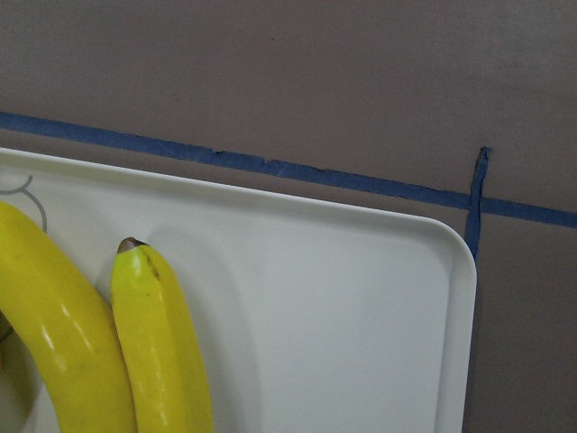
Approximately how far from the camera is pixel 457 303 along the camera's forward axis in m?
0.252

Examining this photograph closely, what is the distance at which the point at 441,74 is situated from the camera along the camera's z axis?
271mm

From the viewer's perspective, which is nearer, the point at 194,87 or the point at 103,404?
the point at 103,404

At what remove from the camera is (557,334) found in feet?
0.856

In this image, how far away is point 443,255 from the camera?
25.6 cm

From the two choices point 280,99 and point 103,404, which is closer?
point 103,404

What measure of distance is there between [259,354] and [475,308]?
5.31 inches

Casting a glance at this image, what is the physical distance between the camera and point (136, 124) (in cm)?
25.2

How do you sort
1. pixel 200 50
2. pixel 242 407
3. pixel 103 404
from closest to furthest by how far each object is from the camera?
pixel 103 404, pixel 242 407, pixel 200 50

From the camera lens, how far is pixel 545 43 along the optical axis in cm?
28.0

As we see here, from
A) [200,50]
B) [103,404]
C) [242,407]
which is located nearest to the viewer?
[103,404]

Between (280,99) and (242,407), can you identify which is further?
(280,99)

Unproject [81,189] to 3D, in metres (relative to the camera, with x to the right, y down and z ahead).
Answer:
(-0.121, -0.017, 0.244)

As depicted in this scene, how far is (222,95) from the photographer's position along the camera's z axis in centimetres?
25.8

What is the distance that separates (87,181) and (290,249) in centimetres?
12.5

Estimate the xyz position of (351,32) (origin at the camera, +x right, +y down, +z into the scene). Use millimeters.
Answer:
(40, -119, 269)

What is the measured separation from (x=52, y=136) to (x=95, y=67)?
0.049m

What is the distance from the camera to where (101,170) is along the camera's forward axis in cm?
24.1

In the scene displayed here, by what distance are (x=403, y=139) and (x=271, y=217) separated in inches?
3.83

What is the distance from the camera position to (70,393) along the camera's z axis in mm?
195

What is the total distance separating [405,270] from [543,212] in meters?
0.099

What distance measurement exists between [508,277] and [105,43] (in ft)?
0.942

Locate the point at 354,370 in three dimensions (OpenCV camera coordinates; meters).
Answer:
(0.039, 0.089, 0.246)
